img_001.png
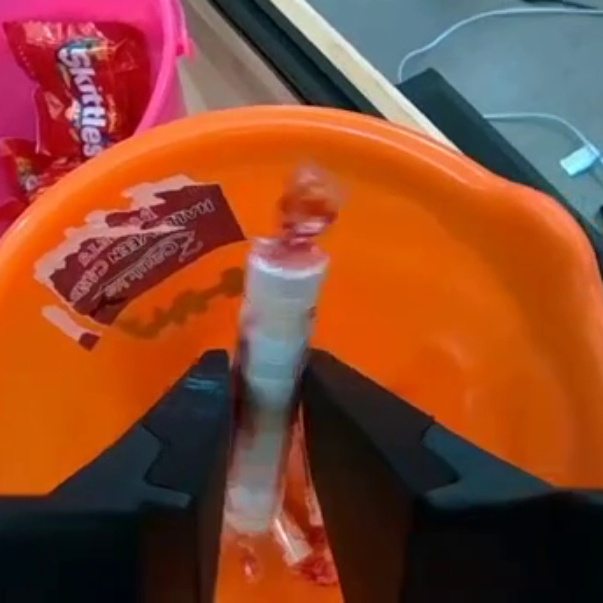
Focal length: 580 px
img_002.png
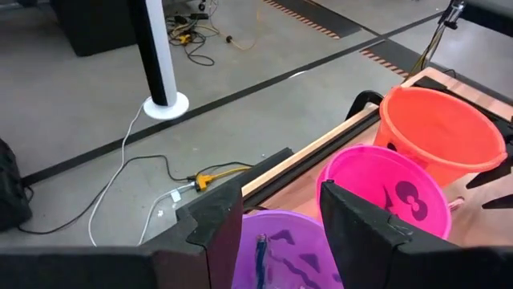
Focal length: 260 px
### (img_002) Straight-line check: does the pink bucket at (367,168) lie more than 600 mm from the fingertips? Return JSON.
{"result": false}

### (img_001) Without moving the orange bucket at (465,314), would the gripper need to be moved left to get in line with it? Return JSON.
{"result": false}

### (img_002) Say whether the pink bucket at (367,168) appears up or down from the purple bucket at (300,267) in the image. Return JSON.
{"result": "up"}

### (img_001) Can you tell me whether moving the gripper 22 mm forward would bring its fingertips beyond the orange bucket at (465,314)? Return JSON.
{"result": false}

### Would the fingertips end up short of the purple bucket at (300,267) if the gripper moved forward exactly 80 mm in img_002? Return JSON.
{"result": true}

